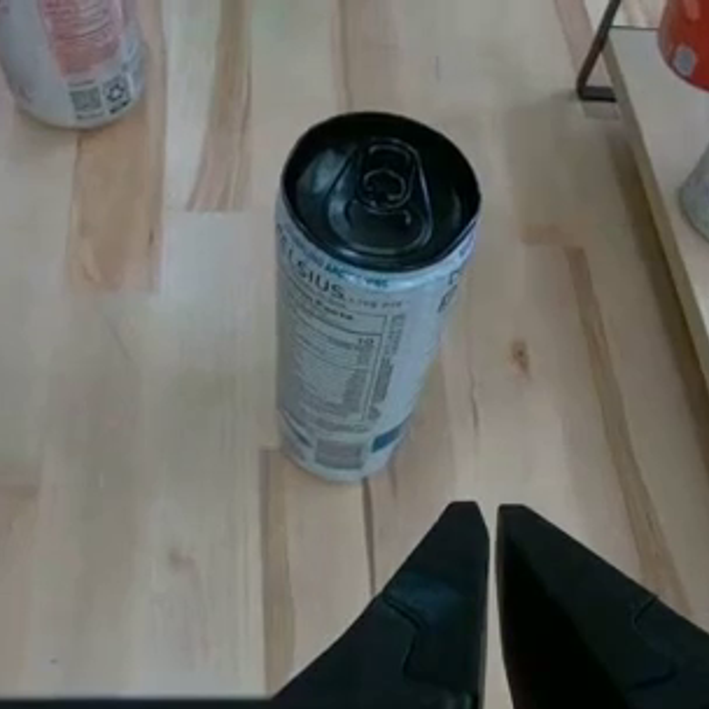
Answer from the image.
Of the slim dark-topped can at pixel (378,190) and the silver can at pixel (68,43), the shallower in depth is the slim dark-topped can.
Side to side, the width of the slim dark-topped can at pixel (378,190) is about 0.050m.
